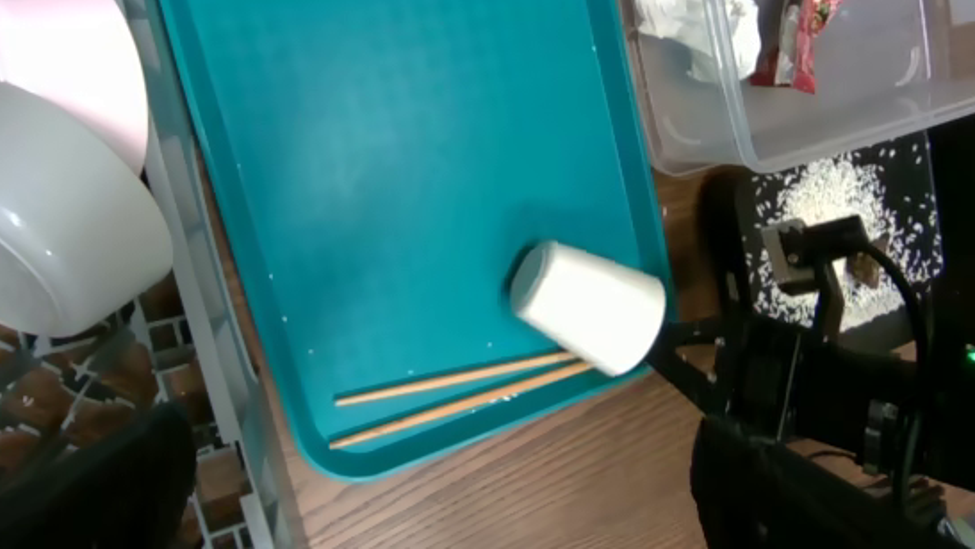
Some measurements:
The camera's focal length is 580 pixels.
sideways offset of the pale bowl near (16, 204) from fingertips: Left by 16 centimeters
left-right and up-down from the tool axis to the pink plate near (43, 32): Left by 16 centimeters; up by 4 centimeters
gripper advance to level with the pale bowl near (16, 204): 12 centimeters
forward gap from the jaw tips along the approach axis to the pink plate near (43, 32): 17 centimeters
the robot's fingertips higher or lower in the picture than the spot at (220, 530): Higher
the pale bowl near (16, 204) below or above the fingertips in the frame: Above
